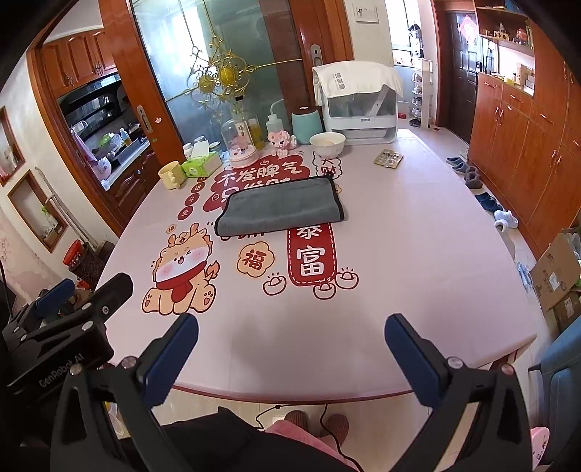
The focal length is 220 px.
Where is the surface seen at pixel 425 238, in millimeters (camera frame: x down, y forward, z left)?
(-23, 410, -284)

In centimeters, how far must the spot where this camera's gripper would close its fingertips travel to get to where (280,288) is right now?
28.1

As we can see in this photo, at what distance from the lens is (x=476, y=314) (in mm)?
283

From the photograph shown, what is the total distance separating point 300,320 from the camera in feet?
1.181

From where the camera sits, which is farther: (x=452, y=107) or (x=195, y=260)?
(x=452, y=107)

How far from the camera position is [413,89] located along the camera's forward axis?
2.203 metres

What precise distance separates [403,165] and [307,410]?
1.066m

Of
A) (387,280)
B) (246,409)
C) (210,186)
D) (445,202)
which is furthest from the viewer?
(246,409)

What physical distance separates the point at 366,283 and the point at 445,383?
332 millimetres

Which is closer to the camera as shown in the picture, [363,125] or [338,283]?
[338,283]

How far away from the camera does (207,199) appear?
0.659 m

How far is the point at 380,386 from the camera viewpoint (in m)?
0.264

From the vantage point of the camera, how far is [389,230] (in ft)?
1.455

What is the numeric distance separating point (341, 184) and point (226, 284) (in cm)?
39.0

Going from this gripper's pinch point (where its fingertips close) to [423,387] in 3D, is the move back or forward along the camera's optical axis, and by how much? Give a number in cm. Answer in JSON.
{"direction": "back", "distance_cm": 6.4}

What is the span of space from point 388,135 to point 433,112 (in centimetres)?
285.2

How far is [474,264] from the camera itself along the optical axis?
343 mm

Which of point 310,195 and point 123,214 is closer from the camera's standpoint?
point 310,195

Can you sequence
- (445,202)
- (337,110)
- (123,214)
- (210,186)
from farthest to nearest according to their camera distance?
(123,214) > (210,186) > (337,110) > (445,202)

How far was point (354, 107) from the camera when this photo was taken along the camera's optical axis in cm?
60.0

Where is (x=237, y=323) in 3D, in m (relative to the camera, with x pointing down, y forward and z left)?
(0.132, 0.376, 0.096)

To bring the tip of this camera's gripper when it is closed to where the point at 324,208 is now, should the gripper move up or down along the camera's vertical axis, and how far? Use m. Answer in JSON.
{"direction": "up", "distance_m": 0.129}

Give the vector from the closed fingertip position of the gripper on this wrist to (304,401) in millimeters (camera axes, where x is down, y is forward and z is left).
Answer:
(189, 146, -19)

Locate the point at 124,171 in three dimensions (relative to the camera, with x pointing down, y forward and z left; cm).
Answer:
(-63.1, 134.2, 135.3)

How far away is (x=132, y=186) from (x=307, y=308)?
6.042 ft

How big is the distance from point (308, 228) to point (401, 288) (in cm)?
23.6

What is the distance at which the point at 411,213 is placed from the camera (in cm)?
46.2
